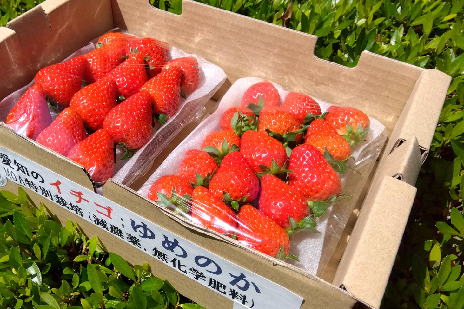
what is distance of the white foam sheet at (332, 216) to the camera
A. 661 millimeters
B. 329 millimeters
B.
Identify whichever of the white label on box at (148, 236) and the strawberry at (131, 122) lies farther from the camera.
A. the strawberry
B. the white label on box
A.
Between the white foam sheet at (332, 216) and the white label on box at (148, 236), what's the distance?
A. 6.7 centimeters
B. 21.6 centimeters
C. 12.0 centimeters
C.
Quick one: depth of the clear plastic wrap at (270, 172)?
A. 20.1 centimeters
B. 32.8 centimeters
B.
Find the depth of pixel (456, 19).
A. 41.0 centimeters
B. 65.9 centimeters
A.
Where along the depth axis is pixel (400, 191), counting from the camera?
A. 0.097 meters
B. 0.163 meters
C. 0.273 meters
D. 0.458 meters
C.
